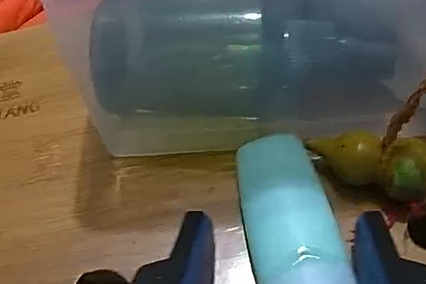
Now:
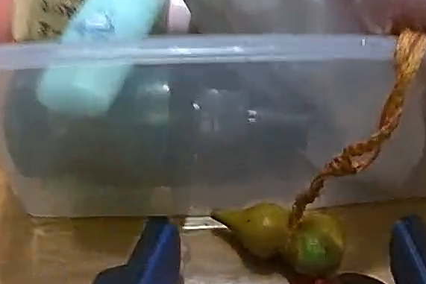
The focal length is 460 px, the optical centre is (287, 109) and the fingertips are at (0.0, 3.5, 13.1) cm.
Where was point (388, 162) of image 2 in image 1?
out of view
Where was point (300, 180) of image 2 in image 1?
[387, 111]
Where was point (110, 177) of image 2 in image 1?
[198, 108]
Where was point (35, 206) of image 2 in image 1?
[117, 146]
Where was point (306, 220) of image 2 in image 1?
[401, 144]
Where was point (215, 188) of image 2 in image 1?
[303, 121]
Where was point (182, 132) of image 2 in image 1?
[272, 60]
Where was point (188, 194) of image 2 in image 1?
[275, 127]
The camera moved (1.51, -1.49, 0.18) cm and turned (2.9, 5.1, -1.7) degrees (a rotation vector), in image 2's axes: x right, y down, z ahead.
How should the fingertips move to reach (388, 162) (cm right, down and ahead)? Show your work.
In image 1: out of view, so can't triangulate
Depth ≈ 14.1 cm
Right of the camera = (x − centre x) × depth ÷ focal length = (388 − 287) × 14.1 ÷ 460 = 3.1 cm
Down from the camera = (y − centre y) × depth ÷ focal length = (162 − 109) × 14.1 ÷ 460 = 1.6 cm
Offset = (right, down, depth) − fingertips = (3.1, 1.6, 14.1) − (0.0, 3.5, 13.1) = (3.1, -1.9, 1.0) cm
Would the fingertips close on that exact spot? maybe
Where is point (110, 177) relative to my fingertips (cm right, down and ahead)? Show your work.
In image 1: (198, 108)
Lens distortion: too large to triangulate
Depth ≈ 12.3 cm
Right of the camera ≈ -5.0 cm
Down from the camera ≈ 1.9 cm
Offset = (right, down, depth) − fingertips = (-5.0, 1.9, 12.3) − (0.0, 3.5, 13.1) = (-5.0, -1.6, -0.8) cm
Would the fingertips close on that exact spot? no
